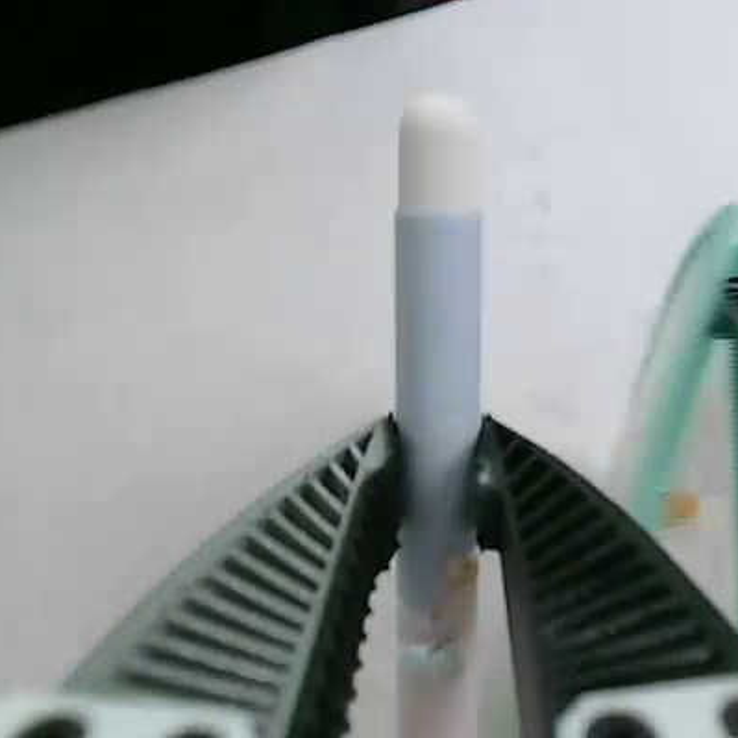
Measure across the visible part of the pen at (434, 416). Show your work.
True size ≈ 1.4 cm
Endpoints: (394, 416), (481, 416)
Size in the image = 481 - 394 = 87 px
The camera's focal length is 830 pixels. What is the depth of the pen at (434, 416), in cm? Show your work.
Depth = focal length × true size / size in the image = 830 × 1.4 / 87 = 13.4 cm
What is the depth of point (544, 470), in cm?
11.7
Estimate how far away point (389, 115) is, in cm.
49.6
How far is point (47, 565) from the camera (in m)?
0.359
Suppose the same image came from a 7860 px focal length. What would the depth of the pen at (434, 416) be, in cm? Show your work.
Depth = focal length × true size / size in the image = 7860 × 1.4 / 87 = 126.5 cm
